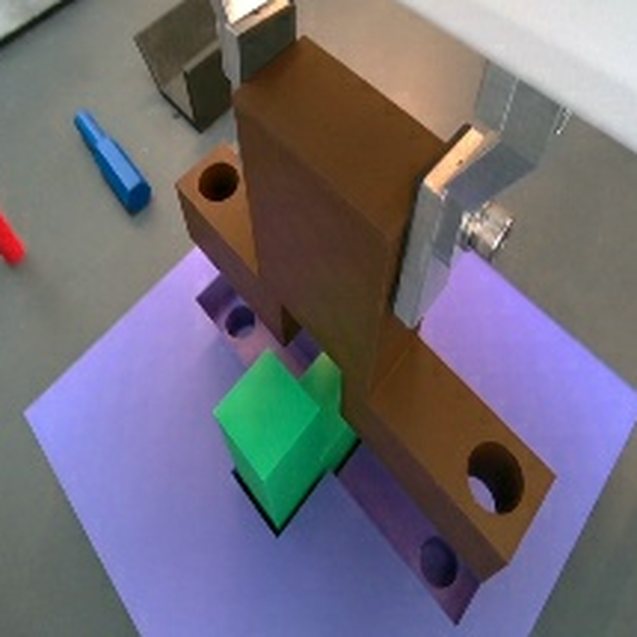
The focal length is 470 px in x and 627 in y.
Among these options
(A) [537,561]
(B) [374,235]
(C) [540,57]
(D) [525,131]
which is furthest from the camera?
(A) [537,561]

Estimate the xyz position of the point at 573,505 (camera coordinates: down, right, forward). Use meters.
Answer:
(0.065, 0.118, 0.219)

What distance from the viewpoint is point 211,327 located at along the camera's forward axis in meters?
0.260

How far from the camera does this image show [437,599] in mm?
227

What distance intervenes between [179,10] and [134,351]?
28.4 cm

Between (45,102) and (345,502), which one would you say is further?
(45,102)

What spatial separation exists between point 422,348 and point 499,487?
53 mm

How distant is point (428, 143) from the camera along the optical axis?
0.132 m

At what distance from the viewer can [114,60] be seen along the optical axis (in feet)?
1.475

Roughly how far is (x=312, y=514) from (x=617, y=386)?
0.164m

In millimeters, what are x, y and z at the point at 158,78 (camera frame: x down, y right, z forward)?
(-165, -147, 417)

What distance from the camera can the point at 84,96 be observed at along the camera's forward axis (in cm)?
42.9

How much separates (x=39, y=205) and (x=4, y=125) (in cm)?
9.7

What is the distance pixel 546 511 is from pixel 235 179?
19.2 cm

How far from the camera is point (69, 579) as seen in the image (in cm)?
25.9

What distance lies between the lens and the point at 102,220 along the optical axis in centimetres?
36.6

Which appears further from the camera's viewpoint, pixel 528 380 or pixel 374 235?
pixel 528 380

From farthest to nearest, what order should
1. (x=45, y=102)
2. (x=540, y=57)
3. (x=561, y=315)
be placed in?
(x=45, y=102) > (x=561, y=315) > (x=540, y=57)

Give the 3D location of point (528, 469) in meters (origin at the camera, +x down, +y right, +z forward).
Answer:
(0.041, 0.076, 0.169)

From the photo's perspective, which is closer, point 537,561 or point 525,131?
point 525,131

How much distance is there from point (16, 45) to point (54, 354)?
11.88 inches

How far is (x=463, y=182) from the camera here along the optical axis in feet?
0.344

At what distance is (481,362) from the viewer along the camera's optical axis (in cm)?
24.9
